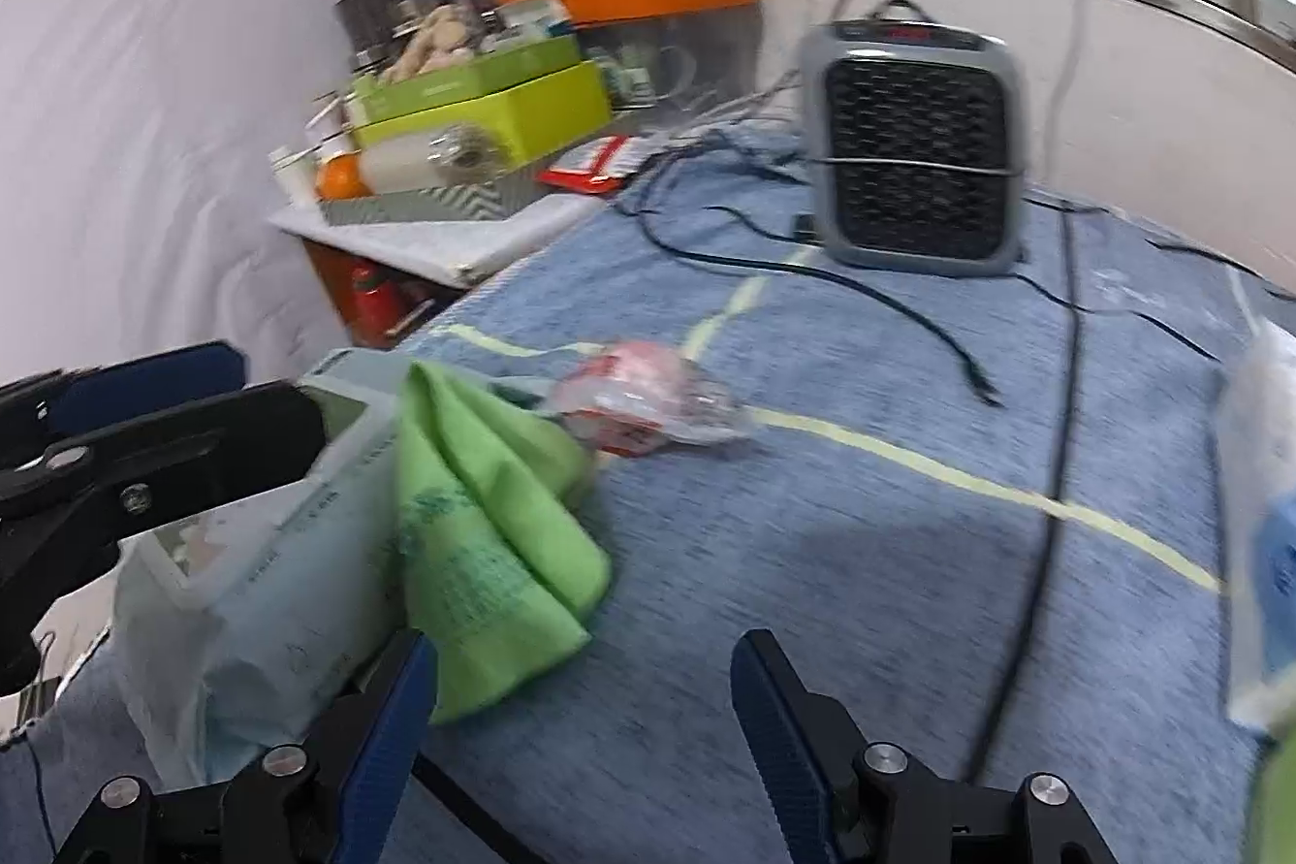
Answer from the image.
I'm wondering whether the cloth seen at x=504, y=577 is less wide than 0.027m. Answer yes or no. no
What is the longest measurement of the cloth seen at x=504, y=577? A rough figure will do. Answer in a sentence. Judging from the image, the cloth seen at x=504, y=577 is about 0.08m long.
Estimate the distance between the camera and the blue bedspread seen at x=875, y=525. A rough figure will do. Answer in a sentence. The distance between the lens and the blue bedspread is 0.17m.
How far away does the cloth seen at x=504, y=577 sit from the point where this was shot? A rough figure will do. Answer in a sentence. The cloth seen at x=504, y=577 appears at a camera distance of 0.15m.
